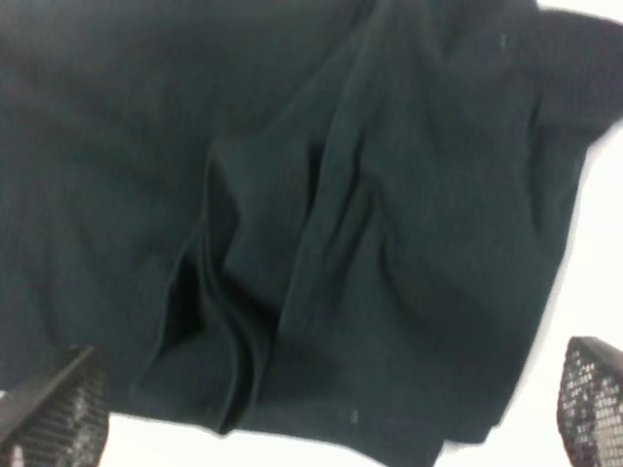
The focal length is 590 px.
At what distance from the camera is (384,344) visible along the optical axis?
0.894 ft

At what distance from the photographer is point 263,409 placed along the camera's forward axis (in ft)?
0.944

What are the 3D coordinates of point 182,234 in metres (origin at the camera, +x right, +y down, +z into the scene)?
(-0.062, 0.000, 0.278)

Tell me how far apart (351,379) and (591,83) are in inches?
6.46

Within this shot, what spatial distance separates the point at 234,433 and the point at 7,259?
139 mm

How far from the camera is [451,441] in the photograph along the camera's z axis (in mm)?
289

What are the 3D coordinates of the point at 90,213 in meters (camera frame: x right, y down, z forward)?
(-0.104, -0.010, 0.278)

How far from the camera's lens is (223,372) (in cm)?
28.4

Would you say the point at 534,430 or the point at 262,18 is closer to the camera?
the point at 262,18

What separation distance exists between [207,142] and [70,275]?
0.304ft

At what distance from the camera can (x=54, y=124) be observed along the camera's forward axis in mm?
264

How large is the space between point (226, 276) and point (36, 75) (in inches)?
4.72

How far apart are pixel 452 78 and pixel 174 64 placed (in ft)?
0.391

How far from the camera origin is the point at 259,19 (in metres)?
0.248

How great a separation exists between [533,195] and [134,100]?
0.591 feet

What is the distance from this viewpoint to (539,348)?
27.7cm

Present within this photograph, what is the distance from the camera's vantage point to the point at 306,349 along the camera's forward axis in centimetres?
27.9

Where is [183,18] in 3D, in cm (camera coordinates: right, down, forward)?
(-5.4, -9.0, 24.9)

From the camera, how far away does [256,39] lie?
252 mm

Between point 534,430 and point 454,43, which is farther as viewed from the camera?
point 534,430
